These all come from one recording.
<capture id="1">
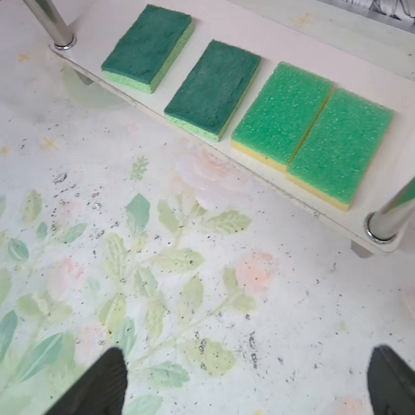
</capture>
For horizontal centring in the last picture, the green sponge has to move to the right.
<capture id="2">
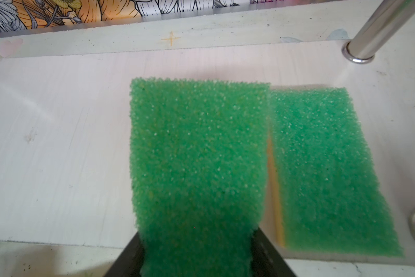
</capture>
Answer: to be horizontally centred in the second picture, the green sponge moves left.
